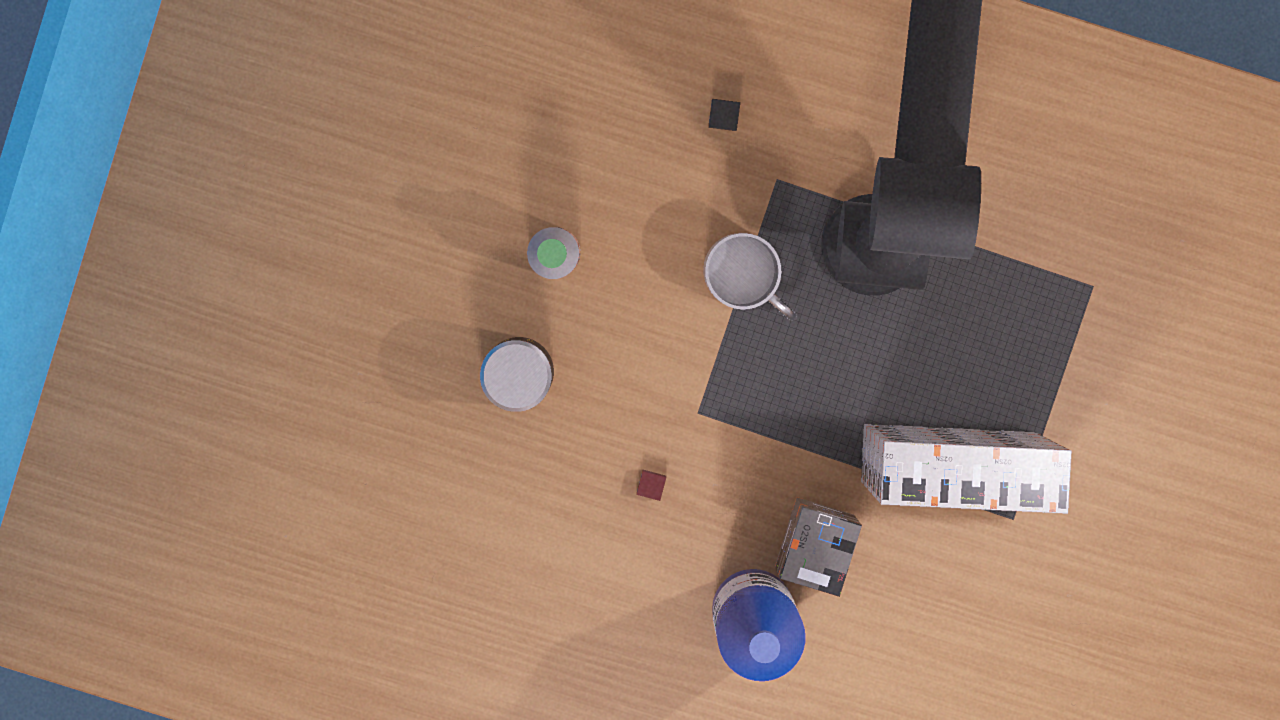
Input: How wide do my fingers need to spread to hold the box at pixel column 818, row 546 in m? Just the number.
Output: 0.07
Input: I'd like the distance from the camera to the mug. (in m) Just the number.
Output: 3.42
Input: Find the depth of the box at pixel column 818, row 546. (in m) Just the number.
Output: 3.32
